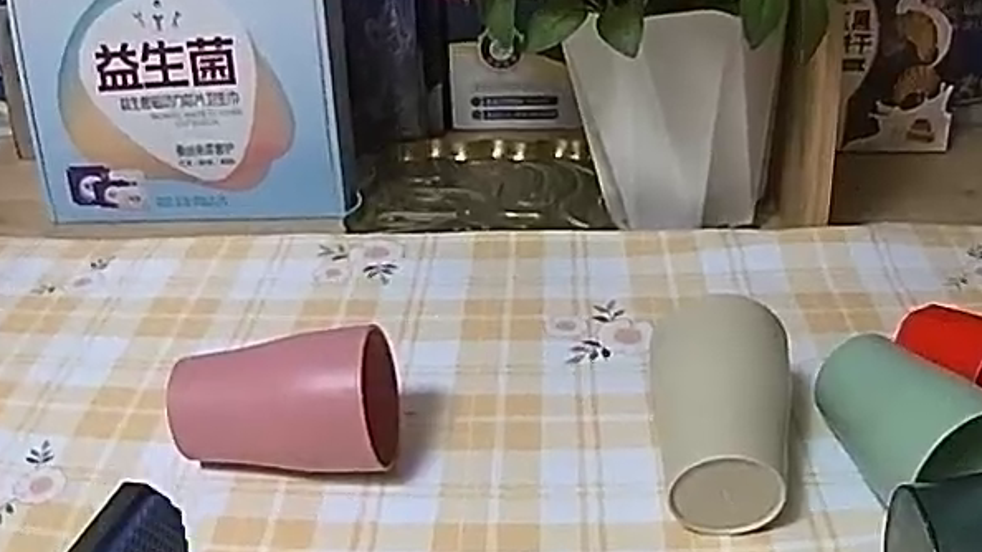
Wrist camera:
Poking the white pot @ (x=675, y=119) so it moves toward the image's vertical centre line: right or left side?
Right.
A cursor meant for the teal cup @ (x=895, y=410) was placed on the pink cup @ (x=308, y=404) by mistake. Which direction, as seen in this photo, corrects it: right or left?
Right.
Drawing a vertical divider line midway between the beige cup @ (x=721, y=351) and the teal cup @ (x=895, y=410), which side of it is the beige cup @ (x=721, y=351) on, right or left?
Left.
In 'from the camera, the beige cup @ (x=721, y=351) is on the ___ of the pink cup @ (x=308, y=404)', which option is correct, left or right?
Right.
